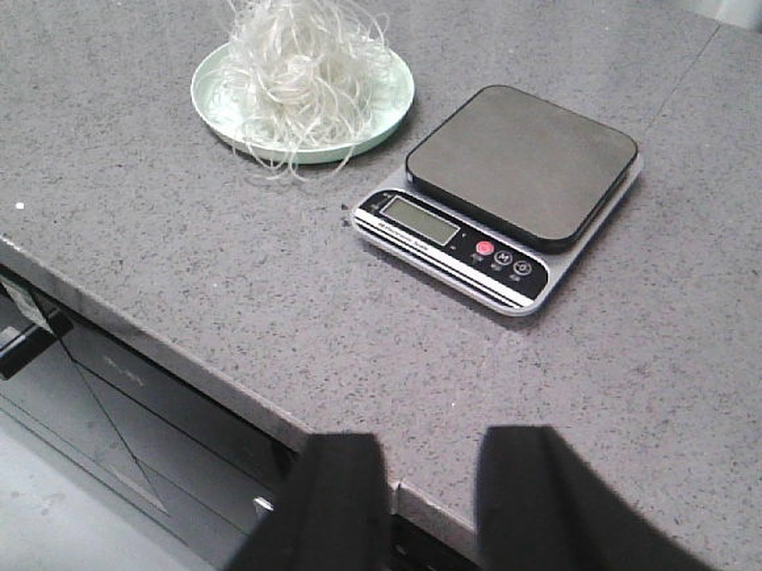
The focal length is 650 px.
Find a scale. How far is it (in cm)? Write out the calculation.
Pixel: (494, 204)
Edges: (428, 137), (581, 250)
Size in pixels = sqrt((581 - 428)^2 + (250 - 137)^2) = 190 px
True size: about 14.1 cm
Distance = focal length * true size / size in pixels = 650 * 14.1 / 190 = 48.2 cm
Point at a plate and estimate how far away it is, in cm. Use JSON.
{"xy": [214, 104], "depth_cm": 53.3}
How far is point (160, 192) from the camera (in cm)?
48.0
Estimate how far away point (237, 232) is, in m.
0.458
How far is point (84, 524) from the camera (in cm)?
114.0
